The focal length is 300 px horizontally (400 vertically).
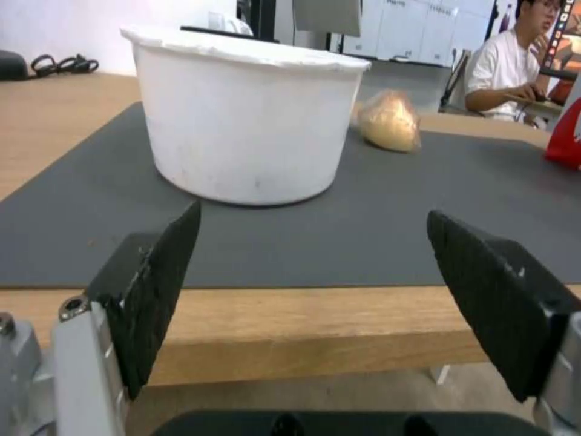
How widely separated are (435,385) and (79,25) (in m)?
1.421

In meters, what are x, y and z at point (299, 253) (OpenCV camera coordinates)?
(0.007, 0.019, 0.222)

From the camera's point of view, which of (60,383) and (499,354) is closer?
(60,383)

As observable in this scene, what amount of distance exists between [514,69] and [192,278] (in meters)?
2.441

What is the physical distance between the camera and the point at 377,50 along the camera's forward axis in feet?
9.107

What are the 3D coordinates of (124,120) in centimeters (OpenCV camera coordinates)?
(-23.0, -10.3, 40.6)

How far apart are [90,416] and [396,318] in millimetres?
163

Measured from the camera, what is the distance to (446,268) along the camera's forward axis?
11.7 centimetres

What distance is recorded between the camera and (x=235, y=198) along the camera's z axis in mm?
257

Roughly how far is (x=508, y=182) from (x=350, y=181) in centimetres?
25.5

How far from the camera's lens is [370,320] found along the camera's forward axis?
177 mm

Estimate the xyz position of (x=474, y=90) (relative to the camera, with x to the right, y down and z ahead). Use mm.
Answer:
(1199, -628, 1896)

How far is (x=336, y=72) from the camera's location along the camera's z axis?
0.756ft

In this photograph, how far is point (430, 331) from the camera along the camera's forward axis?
0.572ft

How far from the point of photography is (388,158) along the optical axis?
42.9 centimetres

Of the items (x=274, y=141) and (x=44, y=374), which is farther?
(x=274, y=141)

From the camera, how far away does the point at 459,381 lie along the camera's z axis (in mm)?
1173

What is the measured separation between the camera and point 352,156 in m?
0.413

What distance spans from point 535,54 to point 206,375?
100.20 inches

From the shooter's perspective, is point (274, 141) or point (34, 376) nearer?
point (34, 376)

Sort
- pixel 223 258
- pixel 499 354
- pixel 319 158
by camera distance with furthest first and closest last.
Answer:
pixel 319 158 > pixel 223 258 > pixel 499 354

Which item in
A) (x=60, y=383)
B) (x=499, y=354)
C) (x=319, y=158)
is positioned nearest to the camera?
(x=60, y=383)
